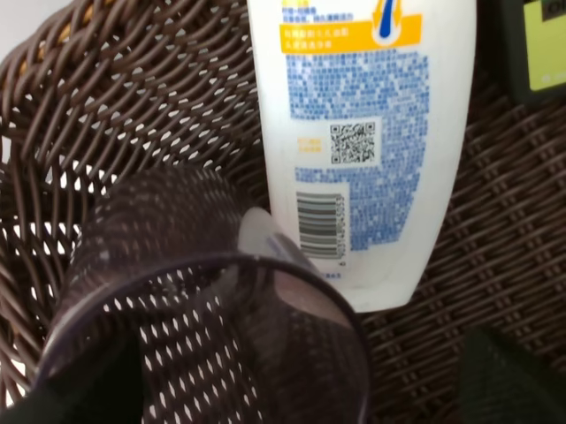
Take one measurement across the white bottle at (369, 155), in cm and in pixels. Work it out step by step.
Physical span: about 5.7 cm
Edge pixels: (266, 155), (459, 155)
Span in pixels = 459 - 266 = 193 px
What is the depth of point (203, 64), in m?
0.191
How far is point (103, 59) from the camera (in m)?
0.179
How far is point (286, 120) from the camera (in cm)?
15.3
